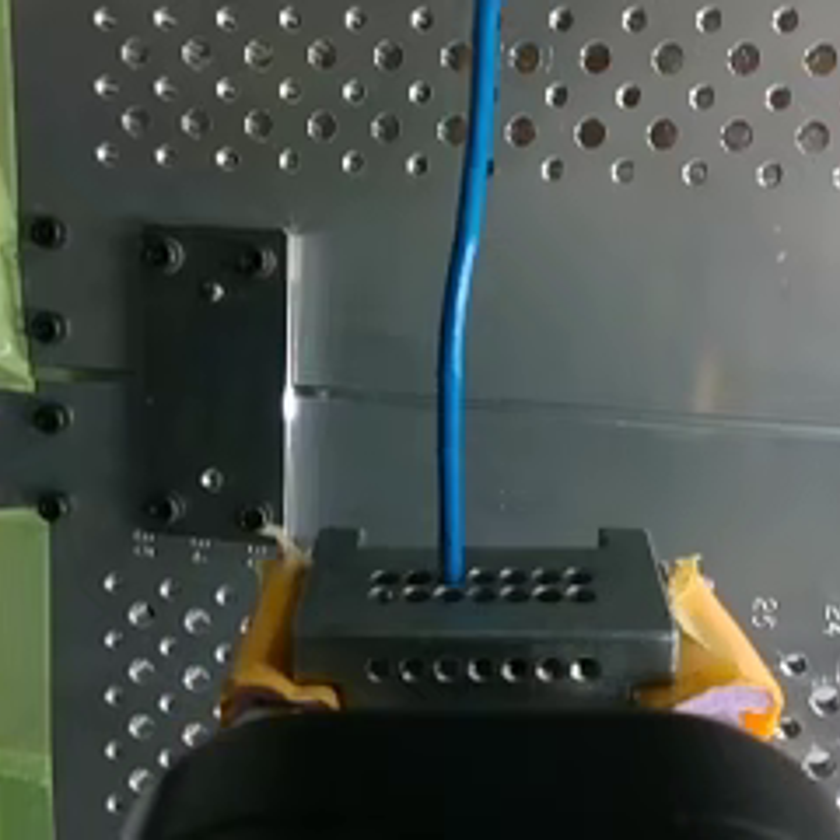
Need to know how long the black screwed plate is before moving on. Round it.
10cm

